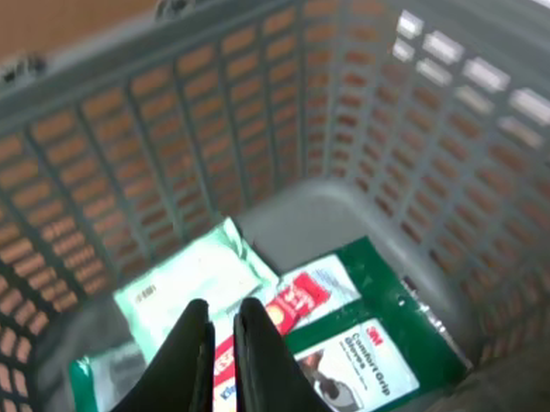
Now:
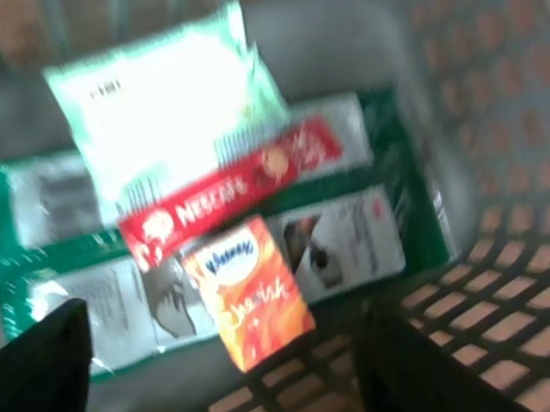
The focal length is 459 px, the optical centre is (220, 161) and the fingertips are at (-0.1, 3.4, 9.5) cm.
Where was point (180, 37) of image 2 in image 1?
[191, 248]
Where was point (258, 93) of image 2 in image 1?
[251, 270]
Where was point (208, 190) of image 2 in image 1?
[226, 349]
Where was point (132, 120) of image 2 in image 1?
[165, 309]
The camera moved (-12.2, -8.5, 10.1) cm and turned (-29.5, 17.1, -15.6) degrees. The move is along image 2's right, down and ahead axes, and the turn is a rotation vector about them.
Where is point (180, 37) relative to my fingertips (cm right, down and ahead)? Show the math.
In image 1: (191, 248)
Lens distortion: small
Corrected for the turn = (191, 248) rotated by (29.5, -17.1, 15.6) degrees = (50, -30)
Shift in x = 50 - 180 = -130 px
Pixels from centre = 50 - 220 = -170 px
Depth = (focal length × move right - pixels from centre × move ahead) / shift = (459 × (-12.2) - (-170) × 10.1) / (-130) = (-5599.8 - (-1717)) / (-130) = -3882.8 / (-130) = 29.9 cm
Right of the camera = (x - centre x) × depth / focal length = (180 - 220) × 29.9 / 459 = -2.6 cm
Down from the camera = (y - centre y) × depth / focal length = (37 - 161) × 29.9 / 459 = -8.1 cm
Offset = (right, down, depth) - fingertips = (-2.6, -8.1, 29.9) - (-0.1, 3.4, 9.5) = (-2.5, -11.5, 20.4) cm
If I closed now, would that point be between the fingertips? no
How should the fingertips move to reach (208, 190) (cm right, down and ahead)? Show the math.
In image 1: (226, 349)
Lens distortion: small
Corrected for the turn = (226, 349) rotated by (29.5, -17.1, 15.6) degrees = (70, 83)
Shift in x = 70 - 208 = -138 px
Pixels from centre = 70 - 220 = -150 px
Depth = (focal length × move right - pixels from centre × move ahead) / shift = (459 × (-12.2) - (-150) × 10.1) / (-138) = (-5599.8 - (-1515)) / (-138) = -4084.8 / (-138) = 29.6 cm
Right of the camera = (x - centre x) × depth / focal length = (208 - 220) × 29.6 / 459 = -0.8 cm
Down from the camera = (y - centre y) × depth / focal length = (190 - 161) × 29.6 / 459 = 1.9 cm
Offset = (right, down, depth) - fingertips = (-0.8, 1.9, 29.6) - (-0.1, 3.4, 9.5) = (-0.7, -1.5, 20.1) cm
If I closed now, would that point be between the fingertips? no
